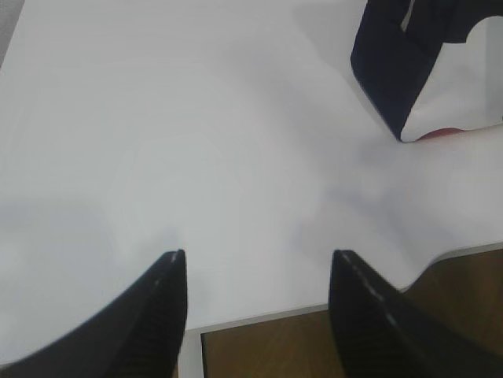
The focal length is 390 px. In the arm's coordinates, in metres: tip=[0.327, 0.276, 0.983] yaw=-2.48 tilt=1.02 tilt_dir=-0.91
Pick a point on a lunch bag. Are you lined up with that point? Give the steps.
Lunch bag: pixel (409, 71)
Spot straight below the gripper: below the image
Offset right in the image ≈ 0.149 m
Offset up in the image ≈ 0.273 m
Image right, in the arm's axes = (cos(yaw), sin(yaw)) = (cos(-2.48), sin(-2.48)) = (-0.789, -0.614)
Image up, in the arm's axes = (-sin(yaw), cos(yaw)) = (0.614, -0.789)
Move = offset right * image right + offset up * image up = 0.149 * (-0.789, -0.614) + 0.273 * (0.614, -0.789) = (0.050, -0.307) m
New position = tip + move = (0.327, 0.276) + (0.050, -0.307) = (0.377, -0.031) m
Distance to move = sqrt(0.050^2 + (-0.307)^2) = 0.311 m
Lined up (within 0.02 m)? 0.311 >= 0.02, so no
